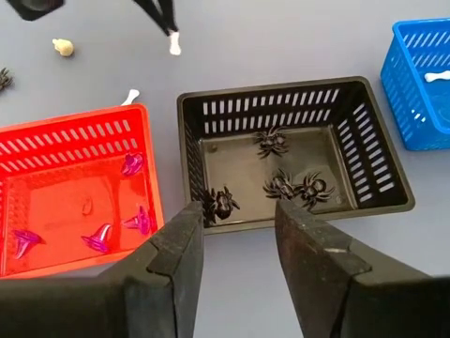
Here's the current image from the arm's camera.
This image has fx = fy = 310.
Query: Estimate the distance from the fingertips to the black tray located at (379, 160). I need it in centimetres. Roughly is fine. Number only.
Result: 17
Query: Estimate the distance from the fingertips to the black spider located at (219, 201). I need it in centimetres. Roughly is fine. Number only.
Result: 15
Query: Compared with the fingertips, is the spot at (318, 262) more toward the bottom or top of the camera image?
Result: bottom
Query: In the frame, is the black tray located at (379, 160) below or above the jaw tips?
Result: above
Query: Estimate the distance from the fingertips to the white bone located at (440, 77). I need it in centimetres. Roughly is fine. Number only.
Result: 31
